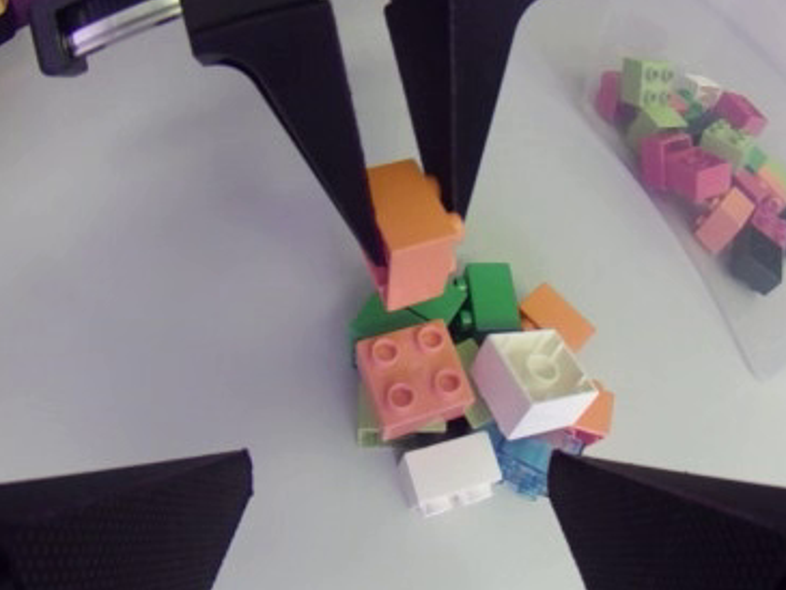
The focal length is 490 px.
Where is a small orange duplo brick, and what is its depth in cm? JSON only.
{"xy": [543, 308], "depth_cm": 20.0}
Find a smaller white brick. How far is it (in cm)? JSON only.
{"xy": [448, 470], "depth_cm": 16.9}
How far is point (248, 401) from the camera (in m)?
0.203
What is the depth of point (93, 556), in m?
0.049
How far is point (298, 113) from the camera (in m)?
0.101
